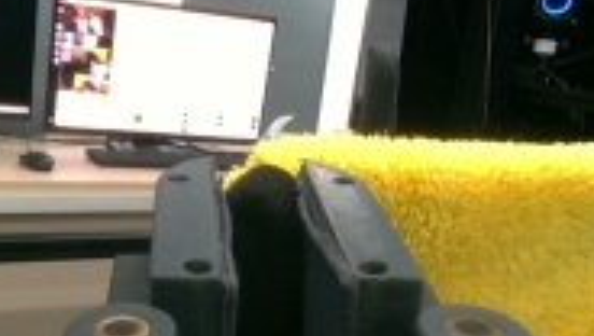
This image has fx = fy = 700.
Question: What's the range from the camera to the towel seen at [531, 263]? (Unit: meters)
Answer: 0.16m

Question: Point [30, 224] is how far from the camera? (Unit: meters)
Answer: 1.36m

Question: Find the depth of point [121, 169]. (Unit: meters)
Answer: 1.62m

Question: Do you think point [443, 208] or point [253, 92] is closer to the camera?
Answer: Point [443, 208]

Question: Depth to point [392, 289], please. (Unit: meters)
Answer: 0.07m

